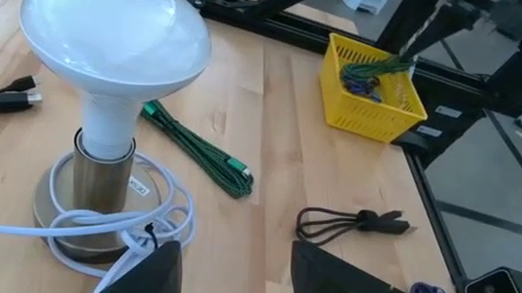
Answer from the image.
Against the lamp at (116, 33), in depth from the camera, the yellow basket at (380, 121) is farther.
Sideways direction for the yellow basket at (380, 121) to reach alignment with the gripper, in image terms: left.
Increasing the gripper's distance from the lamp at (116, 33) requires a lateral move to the right.
